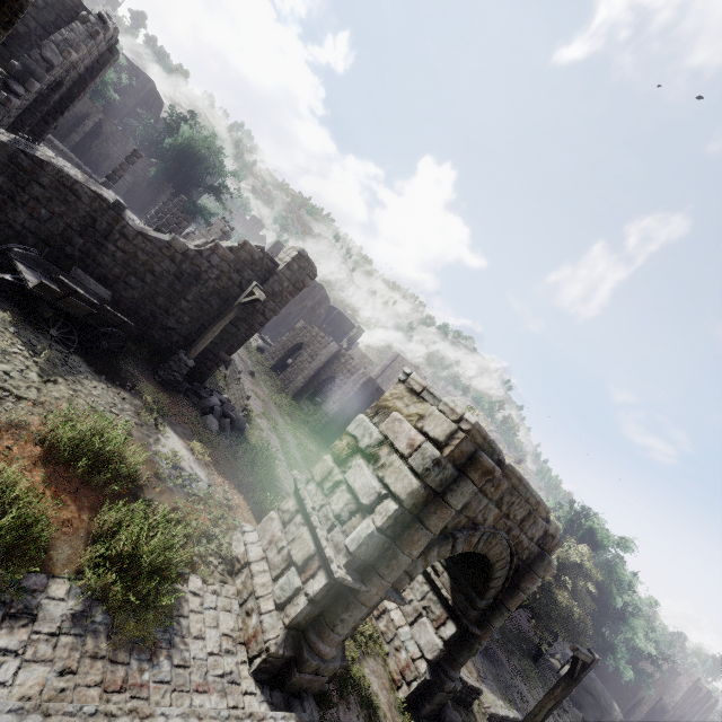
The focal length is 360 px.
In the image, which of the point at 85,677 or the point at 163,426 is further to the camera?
the point at 163,426

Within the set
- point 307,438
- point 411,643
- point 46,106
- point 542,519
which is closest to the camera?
point 542,519

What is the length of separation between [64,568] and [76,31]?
58.8ft

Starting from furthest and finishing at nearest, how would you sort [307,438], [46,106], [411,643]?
[307,438]
[46,106]
[411,643]

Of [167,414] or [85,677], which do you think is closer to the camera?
[85,677]

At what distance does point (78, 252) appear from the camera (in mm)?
11438

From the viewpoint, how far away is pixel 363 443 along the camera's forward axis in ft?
26.8

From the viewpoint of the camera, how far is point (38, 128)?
53.2 ft

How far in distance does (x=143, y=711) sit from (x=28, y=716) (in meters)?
1.32

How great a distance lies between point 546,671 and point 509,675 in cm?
1526

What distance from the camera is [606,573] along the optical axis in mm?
28672

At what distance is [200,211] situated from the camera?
38469mm

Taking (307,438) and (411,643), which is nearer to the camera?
(411,643)

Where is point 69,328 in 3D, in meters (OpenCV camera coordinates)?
(-7.73, -0.85, 9.57)

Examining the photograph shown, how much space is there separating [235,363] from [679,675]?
245ft

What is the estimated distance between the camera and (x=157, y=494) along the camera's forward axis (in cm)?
783

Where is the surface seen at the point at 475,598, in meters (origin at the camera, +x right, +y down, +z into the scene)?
(3.16, 6.55, 9.95)

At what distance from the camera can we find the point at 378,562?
23.2 feet

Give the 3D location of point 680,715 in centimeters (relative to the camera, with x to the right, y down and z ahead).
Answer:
(4856, 5387, 5481)

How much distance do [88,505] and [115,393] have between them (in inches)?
156

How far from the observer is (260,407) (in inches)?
786

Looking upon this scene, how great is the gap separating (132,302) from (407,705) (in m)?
15.0

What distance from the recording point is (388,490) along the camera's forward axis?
7.11m
